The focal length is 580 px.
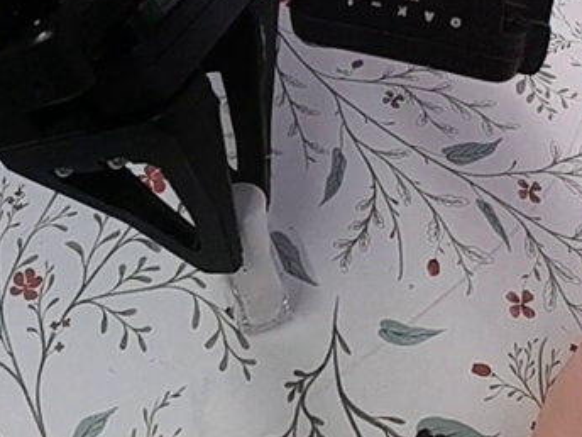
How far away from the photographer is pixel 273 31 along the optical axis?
0.166 meters

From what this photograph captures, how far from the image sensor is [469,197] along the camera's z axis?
0.868 ft

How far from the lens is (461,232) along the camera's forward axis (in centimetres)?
25.4

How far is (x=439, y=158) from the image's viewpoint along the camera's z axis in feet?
0.912

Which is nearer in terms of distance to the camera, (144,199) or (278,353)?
(144,199)

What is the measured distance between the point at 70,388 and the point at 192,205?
110 mm

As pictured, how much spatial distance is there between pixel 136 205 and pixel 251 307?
0.211 feet

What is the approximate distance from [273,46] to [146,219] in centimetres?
6.5

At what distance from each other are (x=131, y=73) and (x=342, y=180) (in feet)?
0.539

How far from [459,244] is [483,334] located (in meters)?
0.043

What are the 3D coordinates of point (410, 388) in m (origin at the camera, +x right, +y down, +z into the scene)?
(0.047, 0.066, 0.214)

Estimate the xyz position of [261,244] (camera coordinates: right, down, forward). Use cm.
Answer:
(-1.0, 0.9, 19.5)

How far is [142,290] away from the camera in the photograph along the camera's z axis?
23.6 centimetres

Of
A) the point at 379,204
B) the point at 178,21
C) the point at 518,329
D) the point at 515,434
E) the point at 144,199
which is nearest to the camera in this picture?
the point at 178,21

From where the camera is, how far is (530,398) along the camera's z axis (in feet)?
0.690

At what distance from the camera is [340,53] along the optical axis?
0.322m

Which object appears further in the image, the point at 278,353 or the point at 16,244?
the point at 16,244

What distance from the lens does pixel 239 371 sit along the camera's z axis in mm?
218

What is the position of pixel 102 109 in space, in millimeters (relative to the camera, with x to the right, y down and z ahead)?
(-43, -25, 125)

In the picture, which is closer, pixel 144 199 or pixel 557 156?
pixel 144 199

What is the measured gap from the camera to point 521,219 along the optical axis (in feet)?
0.846

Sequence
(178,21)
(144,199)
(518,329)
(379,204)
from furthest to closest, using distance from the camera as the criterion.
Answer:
1. (379,204)
2. (518,329)
3. (144,199)
4. (178,21)

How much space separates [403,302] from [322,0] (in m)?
0.156
